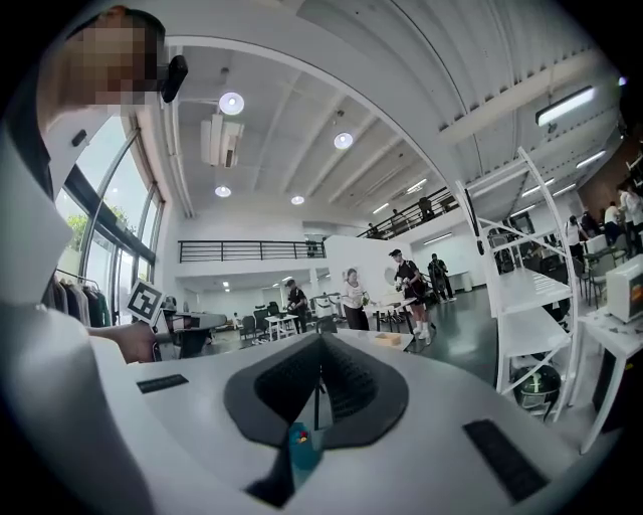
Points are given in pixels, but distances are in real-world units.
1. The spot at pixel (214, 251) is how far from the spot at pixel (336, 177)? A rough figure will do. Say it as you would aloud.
six hundred nine centimetres
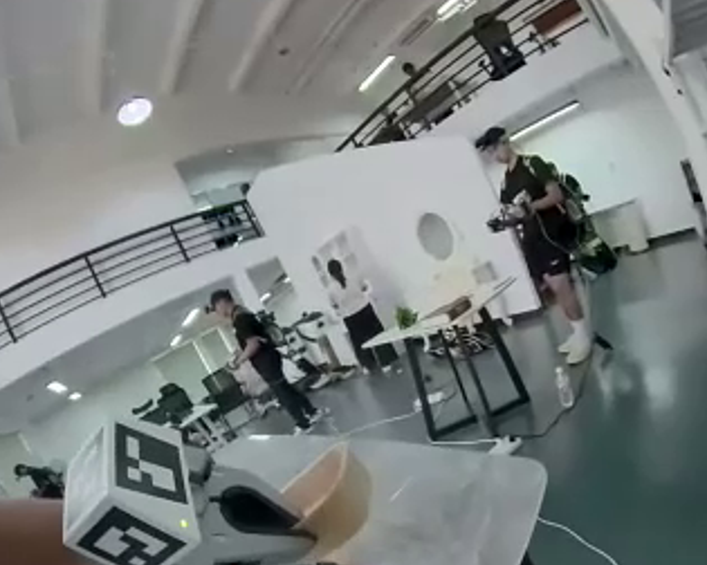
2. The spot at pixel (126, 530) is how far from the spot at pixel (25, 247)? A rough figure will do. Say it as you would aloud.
six hundred nineteen centimetres
